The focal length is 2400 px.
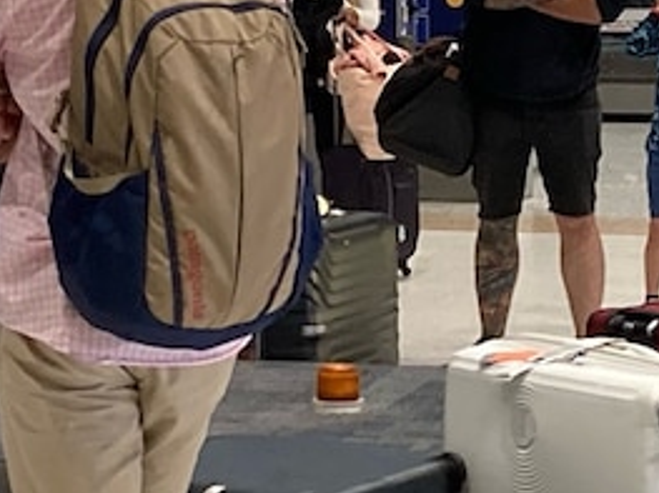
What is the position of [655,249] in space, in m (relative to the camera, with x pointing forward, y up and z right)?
(7.80, -0.01, 1.06)

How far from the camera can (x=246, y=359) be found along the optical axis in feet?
21.3

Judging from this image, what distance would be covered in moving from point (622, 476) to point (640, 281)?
5.13 m

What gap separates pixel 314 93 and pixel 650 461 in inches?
209

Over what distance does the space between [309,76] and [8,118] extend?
6.06 m

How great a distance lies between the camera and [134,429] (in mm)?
2867

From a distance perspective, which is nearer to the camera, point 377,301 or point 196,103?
point 196,103

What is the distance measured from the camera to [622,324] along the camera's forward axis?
525cm

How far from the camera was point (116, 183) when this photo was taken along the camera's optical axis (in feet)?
8.89

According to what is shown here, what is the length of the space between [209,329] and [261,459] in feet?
5.24

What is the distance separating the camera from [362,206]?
8.74m

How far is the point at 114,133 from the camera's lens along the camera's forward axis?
2.70 metres

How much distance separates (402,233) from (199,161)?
21.5 feet

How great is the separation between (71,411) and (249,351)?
3.87 m

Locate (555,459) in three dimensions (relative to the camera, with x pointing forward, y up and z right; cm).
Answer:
(400, -35, 37)

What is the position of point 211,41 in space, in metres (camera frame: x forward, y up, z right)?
(2.70, 0.23, -0.13)

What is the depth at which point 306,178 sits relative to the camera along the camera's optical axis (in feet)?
9.55

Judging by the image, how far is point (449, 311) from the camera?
8.38 m

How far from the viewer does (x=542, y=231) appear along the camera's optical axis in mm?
10432
